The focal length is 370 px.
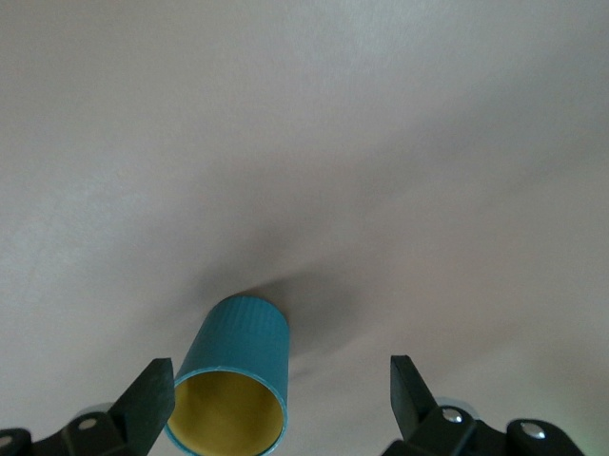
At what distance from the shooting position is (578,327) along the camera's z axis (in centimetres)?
31.6

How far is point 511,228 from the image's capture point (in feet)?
0.946

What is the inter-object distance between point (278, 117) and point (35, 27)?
171 mm

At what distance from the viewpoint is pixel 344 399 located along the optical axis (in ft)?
1.116

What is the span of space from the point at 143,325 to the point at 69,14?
23.8cm

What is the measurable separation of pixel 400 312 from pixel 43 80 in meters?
0.321

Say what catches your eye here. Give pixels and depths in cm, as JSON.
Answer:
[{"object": "cup", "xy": [233, 380], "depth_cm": 28.3}]

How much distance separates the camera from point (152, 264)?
0.298 meters

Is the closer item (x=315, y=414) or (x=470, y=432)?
(x=470, y=432)

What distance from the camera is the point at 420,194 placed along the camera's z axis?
0.280 meters

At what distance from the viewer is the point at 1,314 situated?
12.28 inches

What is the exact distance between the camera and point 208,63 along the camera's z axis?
0.252 meters

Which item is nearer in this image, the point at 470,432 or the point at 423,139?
the point at 470,432

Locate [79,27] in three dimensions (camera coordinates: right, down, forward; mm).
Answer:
(-153, -136, 245)

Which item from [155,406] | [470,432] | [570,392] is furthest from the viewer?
[570,392]

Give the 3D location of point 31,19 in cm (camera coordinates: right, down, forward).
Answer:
(-18.3, -14.0, 24.3)

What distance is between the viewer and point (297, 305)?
30.9 centimetres

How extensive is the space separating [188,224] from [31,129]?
0.130 metres
